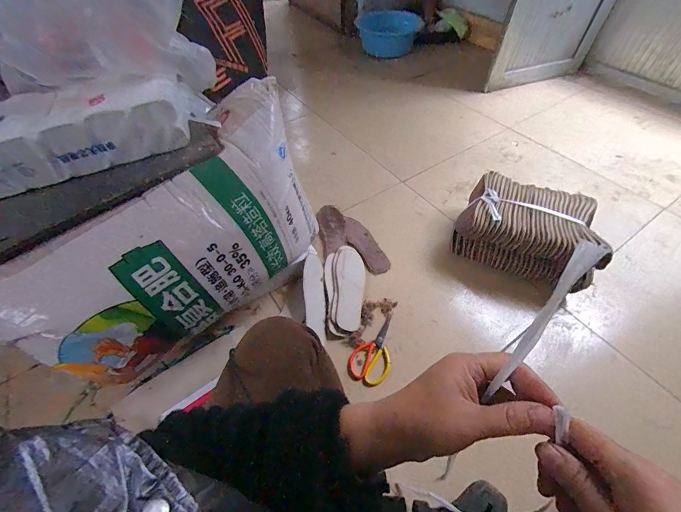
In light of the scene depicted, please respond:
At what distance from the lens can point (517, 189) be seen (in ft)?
2.848

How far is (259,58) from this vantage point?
159.4 centimetres

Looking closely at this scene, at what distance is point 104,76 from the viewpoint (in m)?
0.580

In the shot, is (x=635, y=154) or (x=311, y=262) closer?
(x=311, y=262)

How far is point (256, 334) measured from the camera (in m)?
0.555

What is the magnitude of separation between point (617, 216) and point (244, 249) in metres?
1.180

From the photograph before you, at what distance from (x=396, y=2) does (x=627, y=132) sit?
1.610 m

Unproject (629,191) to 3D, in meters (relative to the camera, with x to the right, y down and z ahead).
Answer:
(1.018, -0.226, 1.087)

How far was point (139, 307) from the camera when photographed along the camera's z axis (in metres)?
0.525

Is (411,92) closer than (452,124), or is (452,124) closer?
(452,124)

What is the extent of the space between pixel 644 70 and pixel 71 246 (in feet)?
7.753

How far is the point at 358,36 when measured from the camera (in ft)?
6.594

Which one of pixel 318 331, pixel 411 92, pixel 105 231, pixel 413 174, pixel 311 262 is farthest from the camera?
pixel 411 92

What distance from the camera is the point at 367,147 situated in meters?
1.314

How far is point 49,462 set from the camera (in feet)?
0.423

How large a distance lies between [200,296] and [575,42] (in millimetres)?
2016

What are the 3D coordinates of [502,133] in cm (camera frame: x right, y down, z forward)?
(70.8, -53.7, 135.1)

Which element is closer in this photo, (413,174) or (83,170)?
(83,170)

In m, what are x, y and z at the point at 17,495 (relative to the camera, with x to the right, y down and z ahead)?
(-0.122, 0.090, 0.116)

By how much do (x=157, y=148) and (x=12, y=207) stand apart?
306 millimetres

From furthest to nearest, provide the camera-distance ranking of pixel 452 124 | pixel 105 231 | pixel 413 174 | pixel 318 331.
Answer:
pixel 452 124, pixel 413 174, pixel 318 331, pixel 105 231

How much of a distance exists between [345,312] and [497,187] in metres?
0.552

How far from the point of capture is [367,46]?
1923 millimetres
